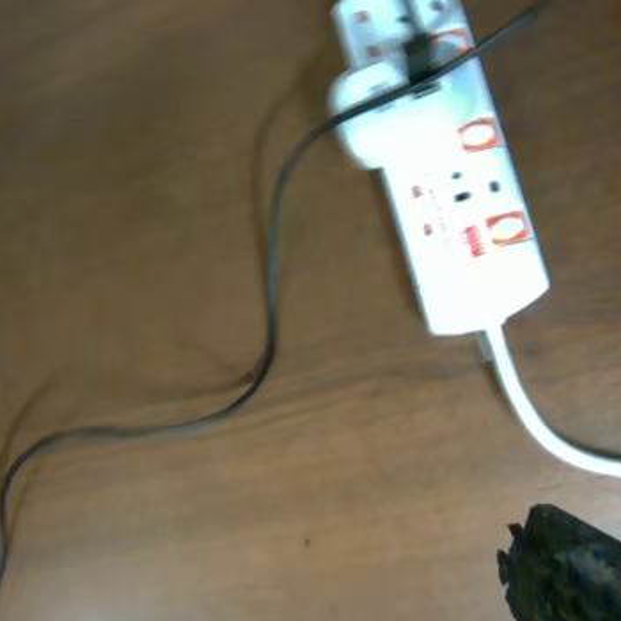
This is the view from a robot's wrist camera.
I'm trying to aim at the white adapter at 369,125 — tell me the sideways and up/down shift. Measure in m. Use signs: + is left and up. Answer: [-0.063, 0.037]
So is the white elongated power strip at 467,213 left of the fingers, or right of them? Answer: right
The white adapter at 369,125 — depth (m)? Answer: 0.307
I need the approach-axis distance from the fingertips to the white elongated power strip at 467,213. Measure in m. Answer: 0.240
